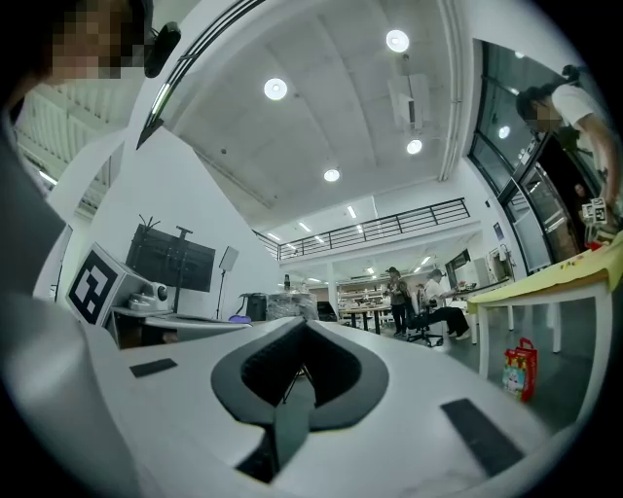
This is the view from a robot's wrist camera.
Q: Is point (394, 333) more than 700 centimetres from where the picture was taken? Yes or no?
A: no
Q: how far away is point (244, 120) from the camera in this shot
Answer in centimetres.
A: 370.4
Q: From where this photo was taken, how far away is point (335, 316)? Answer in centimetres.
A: 250.0
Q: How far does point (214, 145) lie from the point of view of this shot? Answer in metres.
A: 4.338
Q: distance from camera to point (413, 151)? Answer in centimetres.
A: 347.1
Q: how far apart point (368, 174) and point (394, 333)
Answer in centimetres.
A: 575.0
